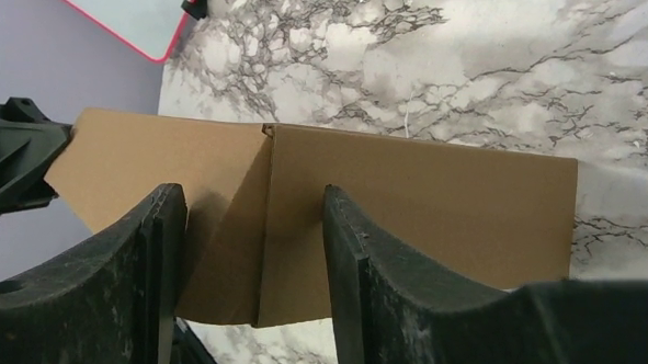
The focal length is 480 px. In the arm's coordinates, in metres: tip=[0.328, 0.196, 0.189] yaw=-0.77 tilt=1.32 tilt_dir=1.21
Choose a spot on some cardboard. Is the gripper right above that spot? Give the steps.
Cardboard: at (476, 203)
Going straight down, the gripper lands at: (254, 194)
Offset right in the image ≈ 0.010 m
Offset up in the image ≈ 0.000 m
Image right, in the arm's axes = (cos(yaw), sin(yaw)) = (cos(-0.77), sin(-0.77)) = (0.718, -0.696)
Image up, in the arm's axes = (-sin(yaw), cos(yaw)) = (0.696, 0.718)
Move = offset right × image right + offset up × image up = 0.010 × (0.718, -0.696) + 0.000 × (0.696, 0.718) = (0.007, -0.007) m
Goal = tip + move = (0.328, 0.196) + (0.007, -0.007) = (0.335, 0.189) m
Length of the move = √(0.007² + (-0.007)²) = 0.010 m
Lined up (within 0.02 m)? 0.010 < 0.02, so yes
